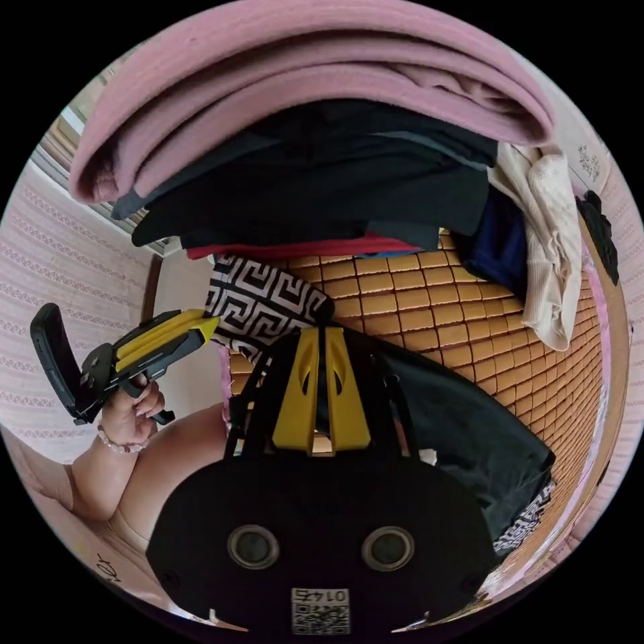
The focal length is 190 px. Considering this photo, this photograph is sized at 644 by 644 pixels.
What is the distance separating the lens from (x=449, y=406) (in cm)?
16.6

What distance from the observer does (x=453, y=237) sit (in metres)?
0.20

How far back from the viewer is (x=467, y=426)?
0.16 m
